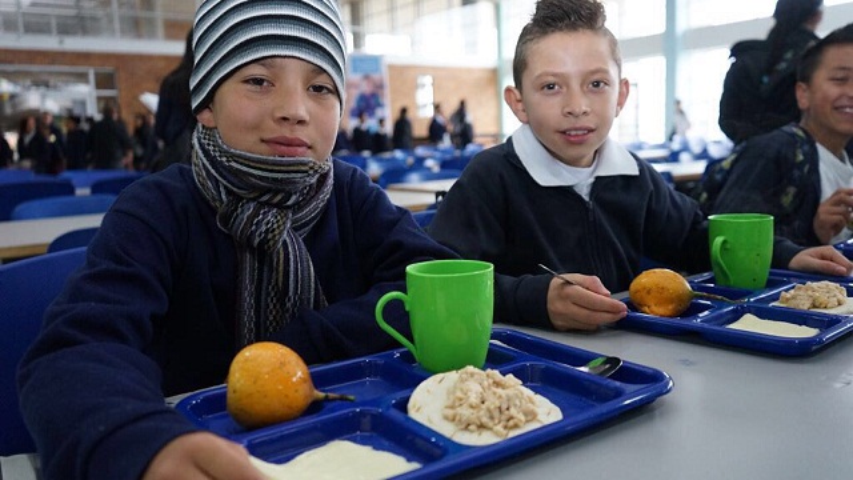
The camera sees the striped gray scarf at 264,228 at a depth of 1.080 m.
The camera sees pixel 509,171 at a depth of 1.449 m.
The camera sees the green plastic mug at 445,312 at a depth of 0.917 m.
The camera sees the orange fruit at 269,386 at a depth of 0.822 m.
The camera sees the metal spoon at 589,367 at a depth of 0.910 m.
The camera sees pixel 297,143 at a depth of 1.065 m.
